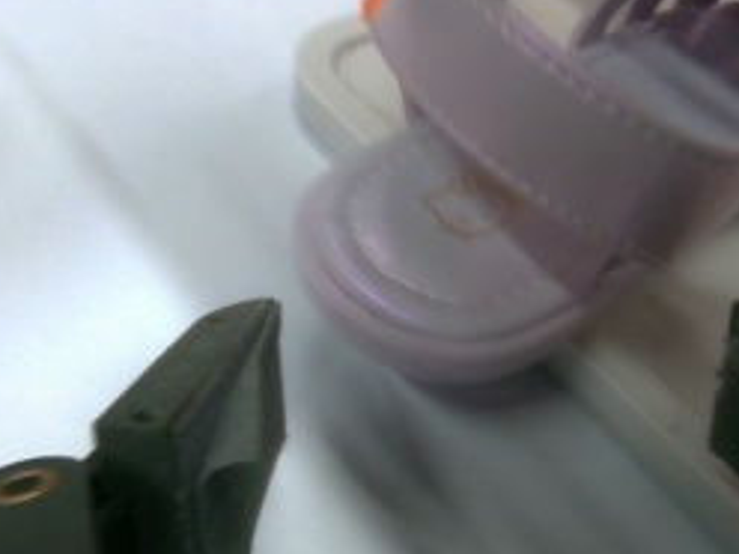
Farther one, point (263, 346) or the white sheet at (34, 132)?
It's the white sheet at (34, 132).
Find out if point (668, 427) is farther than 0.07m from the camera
yes
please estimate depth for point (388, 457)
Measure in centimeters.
About 11.9cm.
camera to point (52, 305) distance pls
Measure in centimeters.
Somewhere near 13.3cm.
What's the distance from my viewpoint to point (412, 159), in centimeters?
It's 12.8cm away.
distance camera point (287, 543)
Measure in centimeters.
I'd estimate 10.9cm.
